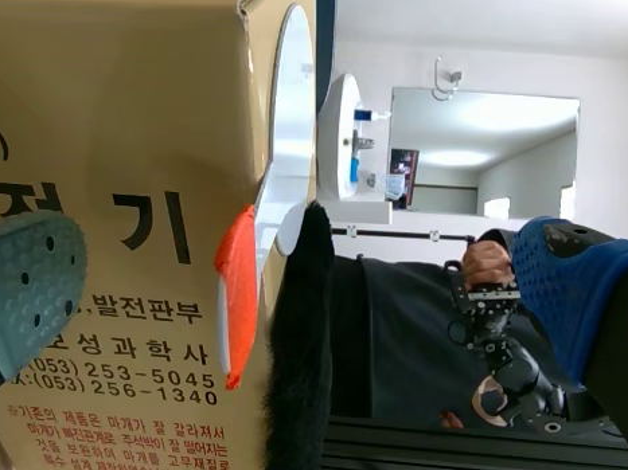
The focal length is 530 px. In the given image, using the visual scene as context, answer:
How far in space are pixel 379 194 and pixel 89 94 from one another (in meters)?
2.450

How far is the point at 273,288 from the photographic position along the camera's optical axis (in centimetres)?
13.9

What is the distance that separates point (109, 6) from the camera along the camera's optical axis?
0.312ft

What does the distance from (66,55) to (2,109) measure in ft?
0.067

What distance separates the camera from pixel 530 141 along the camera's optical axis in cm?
268.0

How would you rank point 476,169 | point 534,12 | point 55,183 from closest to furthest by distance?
point 55,183, point 534,12, point 476,169

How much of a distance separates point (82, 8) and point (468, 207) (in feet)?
9.482

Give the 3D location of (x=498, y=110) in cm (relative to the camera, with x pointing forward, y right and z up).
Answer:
(252.7, 90.9, 61.4)

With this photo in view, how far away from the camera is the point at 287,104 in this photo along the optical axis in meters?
0.127

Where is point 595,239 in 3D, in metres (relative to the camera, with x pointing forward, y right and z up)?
(0.089, 0.049, -0.001)

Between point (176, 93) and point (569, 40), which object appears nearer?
point (176, 93)

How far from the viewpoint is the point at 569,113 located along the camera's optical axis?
244.5 cm

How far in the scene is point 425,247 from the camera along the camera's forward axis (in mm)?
2328

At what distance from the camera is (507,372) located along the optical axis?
66.5cm

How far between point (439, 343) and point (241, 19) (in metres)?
0.831

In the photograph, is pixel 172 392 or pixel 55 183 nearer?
pixel 55 183

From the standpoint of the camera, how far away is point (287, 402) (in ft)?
0.491

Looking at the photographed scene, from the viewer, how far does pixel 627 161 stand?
233.6cm

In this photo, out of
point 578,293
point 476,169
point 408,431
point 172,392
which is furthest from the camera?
point 476,169

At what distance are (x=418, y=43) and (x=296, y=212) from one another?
2.558m

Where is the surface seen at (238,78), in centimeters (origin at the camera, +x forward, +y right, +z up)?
(9.9, -1.4, 2.9)

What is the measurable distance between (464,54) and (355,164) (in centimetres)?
74.6

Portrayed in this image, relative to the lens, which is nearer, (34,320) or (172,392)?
(34,320)
